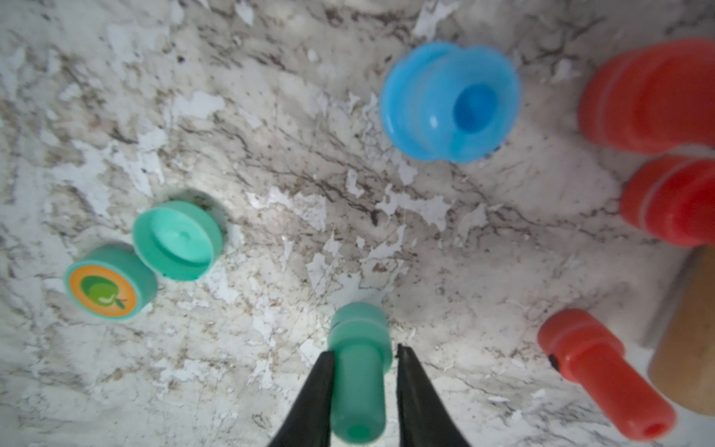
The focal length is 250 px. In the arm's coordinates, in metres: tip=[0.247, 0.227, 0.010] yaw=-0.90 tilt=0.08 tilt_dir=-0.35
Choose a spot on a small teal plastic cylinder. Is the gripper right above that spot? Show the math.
Small teal plastic cylinder: at (366, 408)
Spot straight below the gripper: (358, 326)
Error right in the image ~ 0.000 m
Error up in the image ~ 0.011 m (measured parallel to the ground, though from here the point appears below the landing spot)
Image right, in the arm's axes = (cos(yaw), sin(yaw)) = (cos(-0.90), sin(-0.90)) = (0.622, -0.783)
Image up, in the arm's axes = (-sin(yaw), cos(yaw)) = (0.783, 0.622)
Move = error right * image right + error up * image up = 0.000 * (0.622, -0.783) + 0.011 * (0.783, 0.622) = (0.009, 0.007) m
Goal = tip + move = (0.247, 0.227) + (0.009, 0.007) = (0.256, 0.234) m
Distance to move = sqrt(0.009**2 + 0.007**2) = 0.011 m
Lined up (within 0.02 m)? 0.011 < 0.02, so yes
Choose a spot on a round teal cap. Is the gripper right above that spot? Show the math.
Round teal cap: at (177, 238)
Spot straight below the gripper: (358, 326)
Error right in the image ~ -0.065 m
Error up in the image ~ 0.043 m
Image right, in the arm's axes = (cos(yaw), sin(yaw)) = (cos(-0.90), sin(-0.90)) = (0.622, -0.783)
Image up, in the arm's axes = (-sin(yaw), cos(yaw)) = (0.783, 0.622)
Move = error right * image right + error up * image up = -0.065 * (0.622, -0.783) + 0.043 * (0.783, 0.622) = (-0.007, 0.078) m
Goal = tip + move = (0.247, 0.227) + (-0.007, 0.078) = (0.240, 0.305) m
Distance to move = sqrt((-0.007)**2 + 0.078**2) = 0.078 m
Lined up (within 0.02 m)? 0.078 >= 0.02, so no
